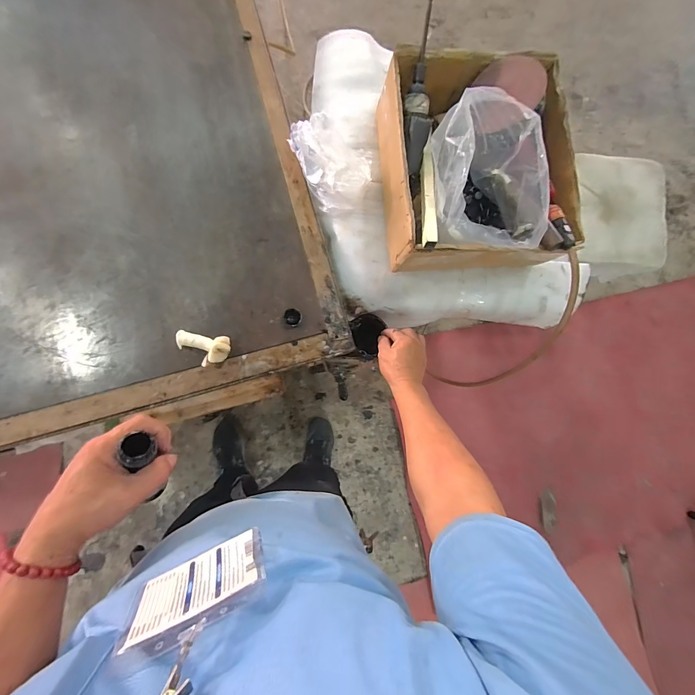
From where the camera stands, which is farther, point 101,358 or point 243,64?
point 243,64

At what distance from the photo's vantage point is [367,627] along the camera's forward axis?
0.692 feet

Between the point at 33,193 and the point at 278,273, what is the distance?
38.5 cm

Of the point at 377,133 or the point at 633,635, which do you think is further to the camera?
the point at 633,635

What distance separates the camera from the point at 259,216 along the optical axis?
58.9 cm

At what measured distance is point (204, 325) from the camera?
0.561 m

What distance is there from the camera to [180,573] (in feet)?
0.910

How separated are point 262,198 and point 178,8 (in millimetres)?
375

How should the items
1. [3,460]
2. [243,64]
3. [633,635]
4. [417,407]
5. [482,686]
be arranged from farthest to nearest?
[633,635] → [3,460] → [243,64] → [417,407] → [482,686]

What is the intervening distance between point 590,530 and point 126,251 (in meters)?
1.742

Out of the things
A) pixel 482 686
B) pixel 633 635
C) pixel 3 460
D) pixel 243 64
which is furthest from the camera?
pixel 633 635

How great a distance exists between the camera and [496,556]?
0.253m

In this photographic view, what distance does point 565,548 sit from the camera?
1.291m

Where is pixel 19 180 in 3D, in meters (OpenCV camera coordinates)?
(-0.501, -0.255, 0.521)

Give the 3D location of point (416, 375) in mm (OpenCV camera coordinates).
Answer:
(112, 45, 549)

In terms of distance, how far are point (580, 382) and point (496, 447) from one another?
0.409m

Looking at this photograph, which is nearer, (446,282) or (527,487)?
(446,282)

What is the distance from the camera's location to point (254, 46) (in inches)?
23.86

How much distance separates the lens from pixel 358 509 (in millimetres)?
1246

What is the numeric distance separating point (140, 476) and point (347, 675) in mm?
244

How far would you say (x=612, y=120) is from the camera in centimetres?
156.3

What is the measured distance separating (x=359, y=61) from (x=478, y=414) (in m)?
1.245

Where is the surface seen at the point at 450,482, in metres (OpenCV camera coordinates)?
(0.116, 0.152, 0.383)
